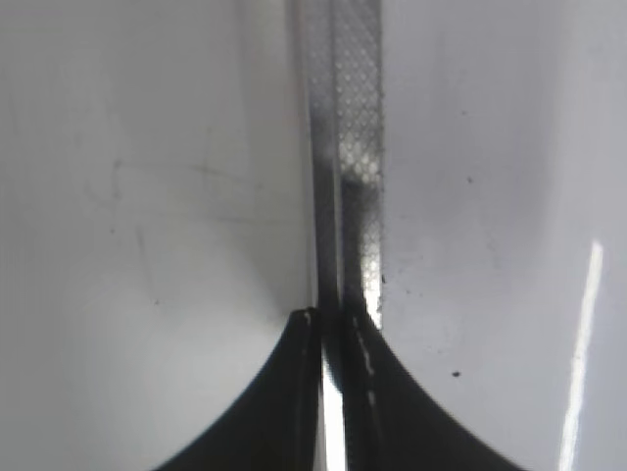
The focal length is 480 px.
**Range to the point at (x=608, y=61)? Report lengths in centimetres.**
About 10.5 centimetres.

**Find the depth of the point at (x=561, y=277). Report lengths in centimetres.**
About 11.8 centimetres.

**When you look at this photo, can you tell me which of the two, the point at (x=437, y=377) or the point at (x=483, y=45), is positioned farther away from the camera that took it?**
The point at (x=437, y=377).

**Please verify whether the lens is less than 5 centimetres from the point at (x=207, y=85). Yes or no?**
No.

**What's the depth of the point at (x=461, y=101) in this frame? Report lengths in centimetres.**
About 10.1 centimetres.

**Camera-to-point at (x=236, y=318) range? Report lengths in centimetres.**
About 11.8 centimetres.

